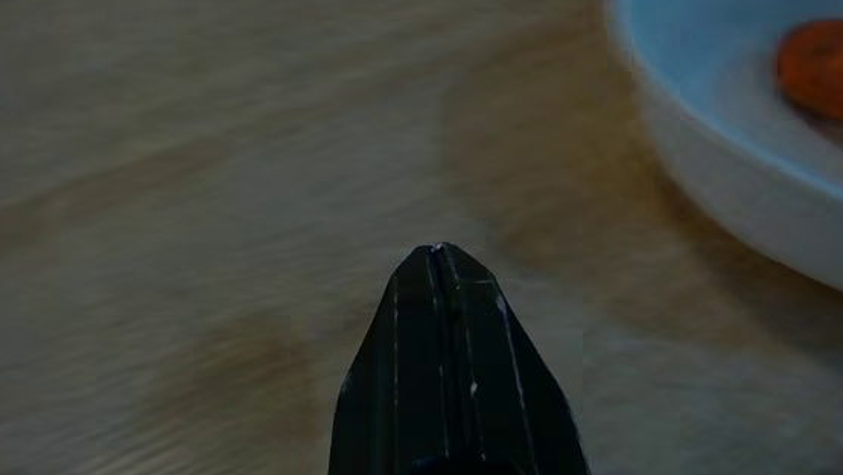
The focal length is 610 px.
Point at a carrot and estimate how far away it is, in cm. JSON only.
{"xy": [825, 60], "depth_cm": 18.0}
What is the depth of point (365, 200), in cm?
18.6
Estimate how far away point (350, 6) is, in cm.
27.5
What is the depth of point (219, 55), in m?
0.25
